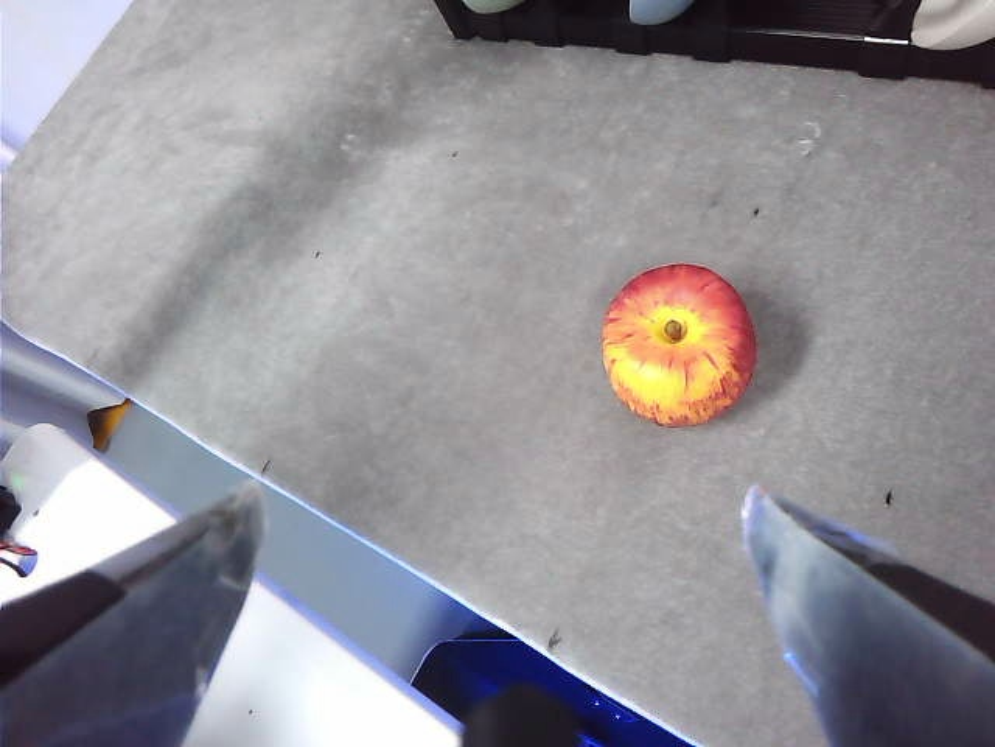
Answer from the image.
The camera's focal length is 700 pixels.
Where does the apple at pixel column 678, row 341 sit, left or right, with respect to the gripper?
Confirmed: right.
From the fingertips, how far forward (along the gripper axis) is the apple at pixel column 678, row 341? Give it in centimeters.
That'd be 17.2 centimeters.
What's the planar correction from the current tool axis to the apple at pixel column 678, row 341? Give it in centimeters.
Go 7.4 centimeters to the right and 2.6 centimeters down.
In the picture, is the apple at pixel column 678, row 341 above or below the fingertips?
The apple at pixel column 678, row 341 appears above the fingertips in the picture.
